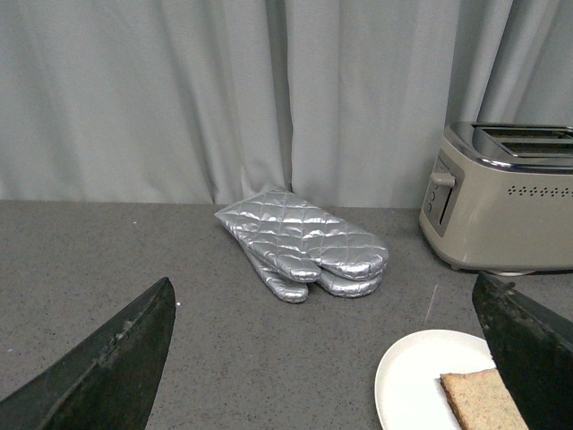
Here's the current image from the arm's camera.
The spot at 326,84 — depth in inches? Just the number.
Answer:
21.6
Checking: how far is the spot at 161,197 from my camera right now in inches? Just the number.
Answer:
26.8
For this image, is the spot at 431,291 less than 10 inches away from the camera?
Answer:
no
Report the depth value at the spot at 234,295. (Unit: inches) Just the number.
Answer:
19.1
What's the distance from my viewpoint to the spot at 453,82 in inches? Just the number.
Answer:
22.8
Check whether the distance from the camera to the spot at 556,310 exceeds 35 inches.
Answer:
no
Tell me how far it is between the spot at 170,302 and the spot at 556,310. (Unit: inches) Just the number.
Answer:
22.0
